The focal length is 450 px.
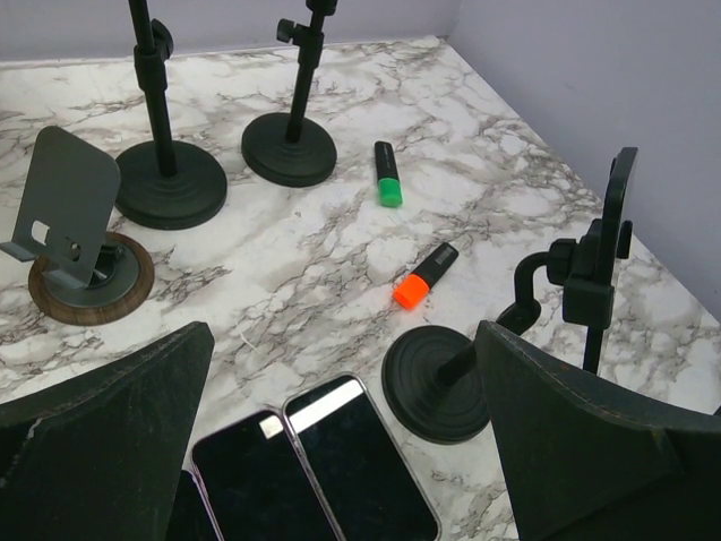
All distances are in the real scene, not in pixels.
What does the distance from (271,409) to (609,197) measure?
28.9 cm

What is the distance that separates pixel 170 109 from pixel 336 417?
1.320 ft

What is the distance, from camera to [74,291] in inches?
14.22

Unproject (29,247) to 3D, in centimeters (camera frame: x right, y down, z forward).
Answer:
(-24.1, -1.7, 32.2)

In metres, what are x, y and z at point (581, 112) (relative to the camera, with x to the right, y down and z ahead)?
(0.344, -0.246, 0.686)

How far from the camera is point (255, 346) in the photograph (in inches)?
15.33

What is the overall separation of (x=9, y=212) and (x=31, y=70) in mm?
205

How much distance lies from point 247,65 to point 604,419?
2.127ft

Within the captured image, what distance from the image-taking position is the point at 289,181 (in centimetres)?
49.9

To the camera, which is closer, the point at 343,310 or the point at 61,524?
the point at 61,524

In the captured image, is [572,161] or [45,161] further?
[572,161]

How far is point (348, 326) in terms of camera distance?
1.399 ft

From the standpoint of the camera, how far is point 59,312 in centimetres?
35.3

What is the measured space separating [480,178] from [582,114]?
0.225 m

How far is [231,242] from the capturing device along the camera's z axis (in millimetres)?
442

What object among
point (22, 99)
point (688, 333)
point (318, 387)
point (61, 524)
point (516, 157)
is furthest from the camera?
point (516, 157)

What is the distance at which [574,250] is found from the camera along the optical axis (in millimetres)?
242

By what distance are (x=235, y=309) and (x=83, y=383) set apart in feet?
1.038

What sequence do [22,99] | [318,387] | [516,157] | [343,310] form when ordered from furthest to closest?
[516,157] → [22,99] → [343,310] → [318,387]

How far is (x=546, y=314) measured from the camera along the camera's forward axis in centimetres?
50.9

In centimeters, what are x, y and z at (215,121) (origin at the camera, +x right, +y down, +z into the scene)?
(-17.3, -17.8, 53.0)

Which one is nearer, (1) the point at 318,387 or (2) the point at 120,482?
(2) the point at 120,482

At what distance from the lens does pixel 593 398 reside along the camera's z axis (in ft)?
0.267
